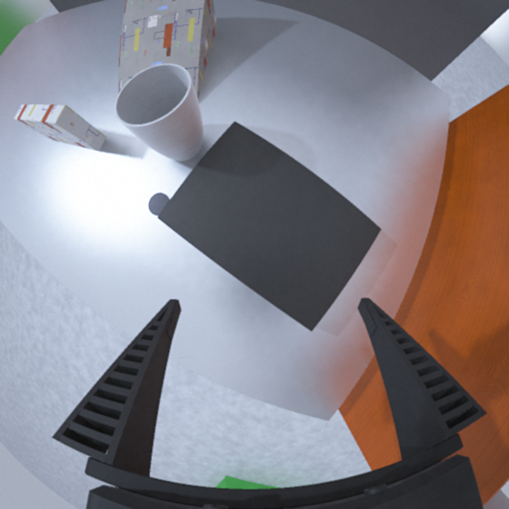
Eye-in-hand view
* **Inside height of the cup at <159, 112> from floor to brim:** 8.8 centimetres
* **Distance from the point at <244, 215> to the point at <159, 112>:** 13.7 centimetres
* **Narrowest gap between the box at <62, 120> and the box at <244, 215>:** 13.9 centimetres
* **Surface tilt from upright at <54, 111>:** 90°
